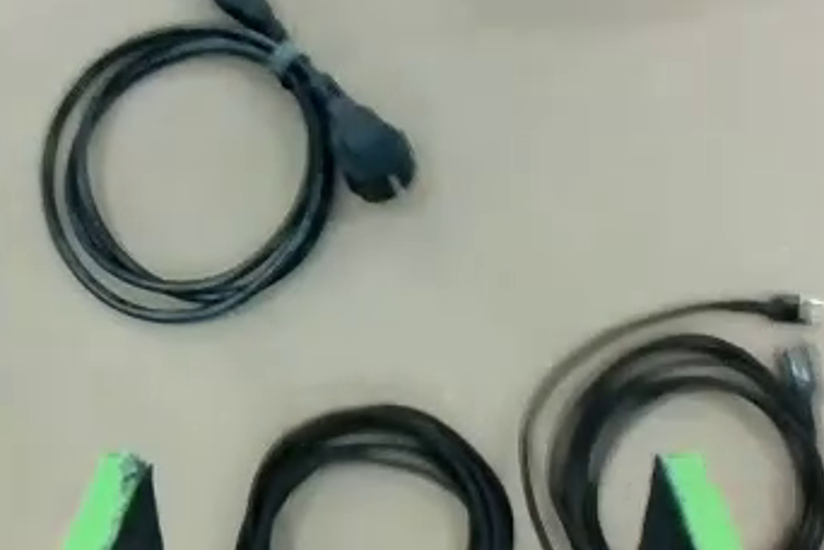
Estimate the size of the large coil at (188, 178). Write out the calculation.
Actual span ≈ 16.3 cm
Edges: (77, 279), (314, 66)
Span in pixels = √((314 − 77)² + (279 − 66)²) = 319 px
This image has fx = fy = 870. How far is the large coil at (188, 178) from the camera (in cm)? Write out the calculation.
Depth = focal length × actual span / span in pixels = 870 × 16.3 / 319 = 44.5 cm
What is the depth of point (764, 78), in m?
0.444
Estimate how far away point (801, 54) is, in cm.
44.5
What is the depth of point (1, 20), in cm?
46.4
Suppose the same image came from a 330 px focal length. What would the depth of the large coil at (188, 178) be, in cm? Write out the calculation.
Depth = focal length × actual span / span in pixels = 330 × 16.3 / 319 = 16.9 cm
